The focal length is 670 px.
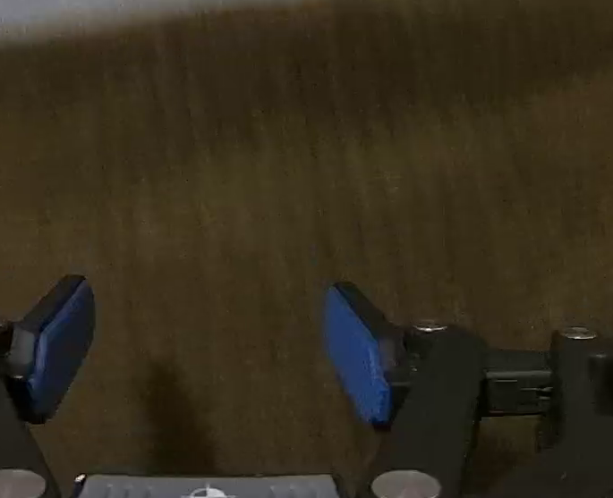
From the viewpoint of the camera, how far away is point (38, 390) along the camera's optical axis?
0.299 feet

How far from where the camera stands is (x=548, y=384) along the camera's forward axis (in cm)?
9.2

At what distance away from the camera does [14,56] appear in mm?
216

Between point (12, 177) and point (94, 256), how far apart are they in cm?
4.1

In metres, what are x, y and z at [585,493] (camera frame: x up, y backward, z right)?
(-0.025, -0.061, 0.029)

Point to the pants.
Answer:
[217,145]

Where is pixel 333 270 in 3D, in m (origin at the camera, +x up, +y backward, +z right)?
(-0.007, -0.204, 0.008)

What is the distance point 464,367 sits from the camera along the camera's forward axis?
3.63 inches

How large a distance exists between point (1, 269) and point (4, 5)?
21.6 centimetres

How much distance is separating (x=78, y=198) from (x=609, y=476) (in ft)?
0.601

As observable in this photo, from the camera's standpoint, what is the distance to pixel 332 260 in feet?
0.673

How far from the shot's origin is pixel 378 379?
9.7cm

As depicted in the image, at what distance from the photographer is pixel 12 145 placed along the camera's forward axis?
0.689ft

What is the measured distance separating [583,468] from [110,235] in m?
0.169

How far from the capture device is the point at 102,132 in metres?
0.212
